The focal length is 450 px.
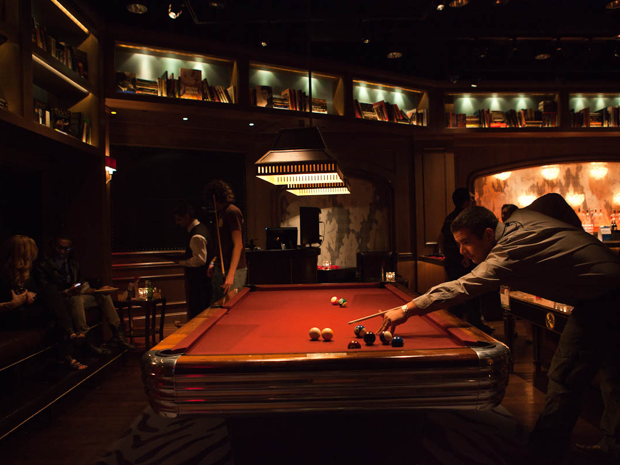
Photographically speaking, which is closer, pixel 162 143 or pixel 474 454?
pixel 474 454

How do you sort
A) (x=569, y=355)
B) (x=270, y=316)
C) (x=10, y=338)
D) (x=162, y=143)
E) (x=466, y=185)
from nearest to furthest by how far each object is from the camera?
(x=569, y=355) → (x=270, y=316) → (x=10, y=338) → (x=162, y=143) → (x=466, y=185)

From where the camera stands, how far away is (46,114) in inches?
159

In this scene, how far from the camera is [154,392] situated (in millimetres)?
1630

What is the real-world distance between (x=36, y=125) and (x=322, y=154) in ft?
8.13

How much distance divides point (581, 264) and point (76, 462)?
2801 mm

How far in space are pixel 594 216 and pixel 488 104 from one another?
2697 millimetres

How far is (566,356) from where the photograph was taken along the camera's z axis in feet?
7.11

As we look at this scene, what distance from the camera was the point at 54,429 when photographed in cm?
289

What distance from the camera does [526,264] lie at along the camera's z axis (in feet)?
7.11

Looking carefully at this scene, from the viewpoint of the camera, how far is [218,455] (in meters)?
2.51

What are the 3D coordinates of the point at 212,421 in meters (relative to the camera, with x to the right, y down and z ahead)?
(-0.66, 1.27, 3.00)

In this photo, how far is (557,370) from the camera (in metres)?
2.17

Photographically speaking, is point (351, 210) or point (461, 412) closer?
point (461, 412)

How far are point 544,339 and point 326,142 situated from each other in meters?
4.42

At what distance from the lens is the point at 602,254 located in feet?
7.07

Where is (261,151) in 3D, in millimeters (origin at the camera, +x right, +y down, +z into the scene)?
(-752, -1240, 6889)

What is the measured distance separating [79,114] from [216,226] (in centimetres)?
183

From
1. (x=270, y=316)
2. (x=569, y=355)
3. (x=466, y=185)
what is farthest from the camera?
(x=466, y=185)

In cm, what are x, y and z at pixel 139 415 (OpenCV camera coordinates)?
(-118, 127, 309)

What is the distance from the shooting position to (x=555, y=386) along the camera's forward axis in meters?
2.15

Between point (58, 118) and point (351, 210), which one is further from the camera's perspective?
point (351, 210)

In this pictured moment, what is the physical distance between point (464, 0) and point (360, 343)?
3818 mm
